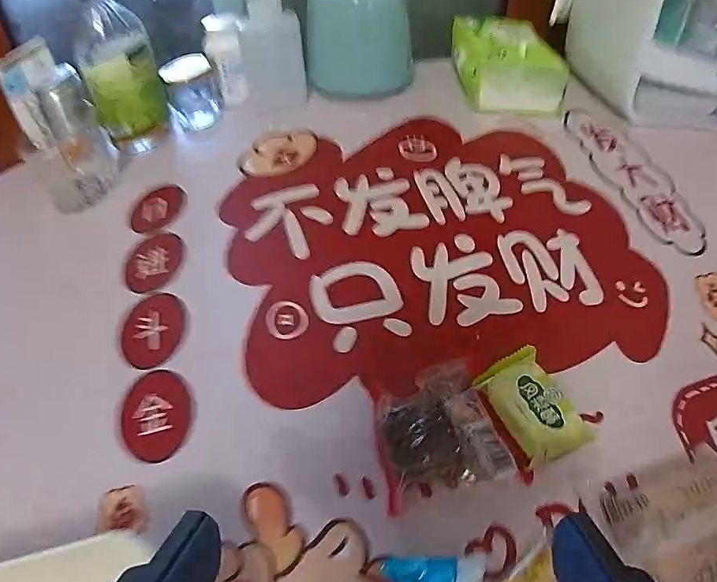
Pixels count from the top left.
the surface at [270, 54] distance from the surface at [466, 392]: 363 mm.
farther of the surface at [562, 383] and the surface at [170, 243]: The surface at [170, 243].
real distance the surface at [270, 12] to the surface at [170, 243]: 236 mm.
